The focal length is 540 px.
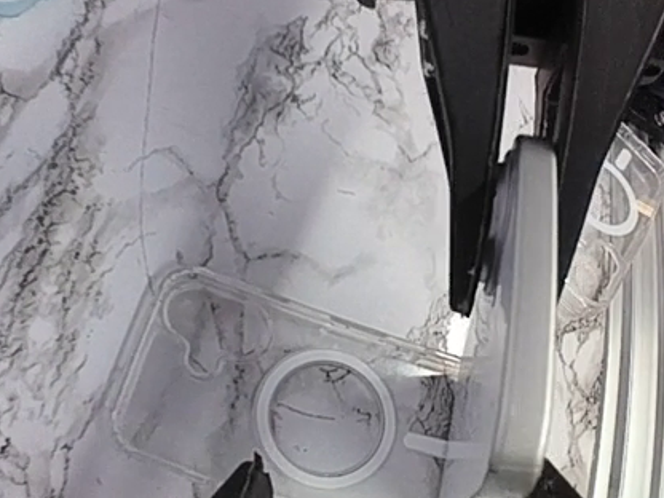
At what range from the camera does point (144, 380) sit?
19.0 centimetres

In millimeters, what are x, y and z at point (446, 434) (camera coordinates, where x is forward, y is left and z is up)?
(209, -45, -77)

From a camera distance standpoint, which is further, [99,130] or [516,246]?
[99,130]

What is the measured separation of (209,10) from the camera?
28.0 cm

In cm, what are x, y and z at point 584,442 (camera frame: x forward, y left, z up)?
(22.2, -11.5, -9.3)

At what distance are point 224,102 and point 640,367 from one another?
0.26 meters

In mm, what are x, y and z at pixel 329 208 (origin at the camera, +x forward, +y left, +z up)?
(243, 1, 18)

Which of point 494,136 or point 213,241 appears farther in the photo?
point 213,241

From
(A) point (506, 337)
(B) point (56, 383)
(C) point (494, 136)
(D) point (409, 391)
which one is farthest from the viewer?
(D) point (409, 391)

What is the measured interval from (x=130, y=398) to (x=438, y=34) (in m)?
0.16

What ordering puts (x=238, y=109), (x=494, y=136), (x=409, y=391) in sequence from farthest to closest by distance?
(x=238, y=109)
(x=409, y=391)
(x=494, y=136)

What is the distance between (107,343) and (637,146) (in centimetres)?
34.0

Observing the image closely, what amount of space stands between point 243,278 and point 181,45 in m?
0.13

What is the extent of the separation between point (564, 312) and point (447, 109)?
7.44 inches

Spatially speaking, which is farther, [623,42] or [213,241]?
[213,241]

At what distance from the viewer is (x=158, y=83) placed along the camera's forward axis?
0.818ft

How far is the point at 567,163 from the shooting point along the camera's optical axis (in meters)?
0.09

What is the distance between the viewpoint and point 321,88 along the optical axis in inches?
10.79

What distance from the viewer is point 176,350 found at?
0.651 feet

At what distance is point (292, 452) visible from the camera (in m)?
0.19

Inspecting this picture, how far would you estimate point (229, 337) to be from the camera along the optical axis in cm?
20.6

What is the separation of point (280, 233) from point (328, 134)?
0.06m

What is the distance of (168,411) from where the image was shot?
0.19 m
